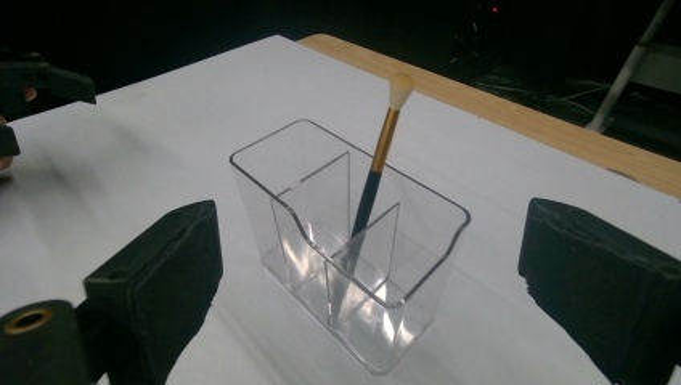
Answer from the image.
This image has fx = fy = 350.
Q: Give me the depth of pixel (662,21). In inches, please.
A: 45.5
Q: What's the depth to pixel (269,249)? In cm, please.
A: 23.8
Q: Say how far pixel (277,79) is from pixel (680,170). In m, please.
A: 0.483
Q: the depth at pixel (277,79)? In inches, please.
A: 19.6
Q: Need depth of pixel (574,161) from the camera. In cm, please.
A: 35.2
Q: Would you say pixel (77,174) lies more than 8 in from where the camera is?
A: Yes
